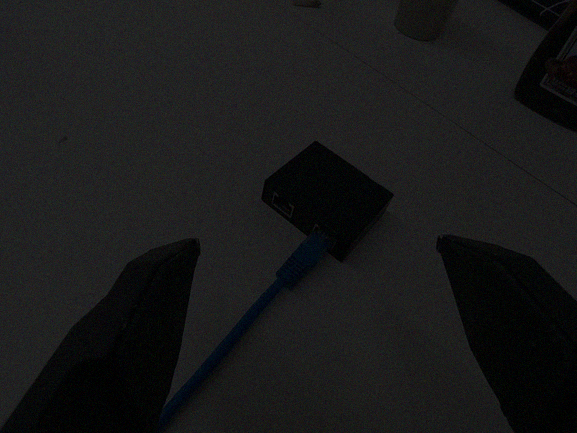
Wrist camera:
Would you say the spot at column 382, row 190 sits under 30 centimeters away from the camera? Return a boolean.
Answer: true
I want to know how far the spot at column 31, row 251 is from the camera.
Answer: about 15.7 centimeters
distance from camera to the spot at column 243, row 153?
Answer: about 21.4 centimeters
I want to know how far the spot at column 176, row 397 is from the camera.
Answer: about 12.6 centimeters
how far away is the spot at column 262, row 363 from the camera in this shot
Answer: about 14.3 centimeters
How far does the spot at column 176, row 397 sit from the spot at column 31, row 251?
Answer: about 9.4 centimeters
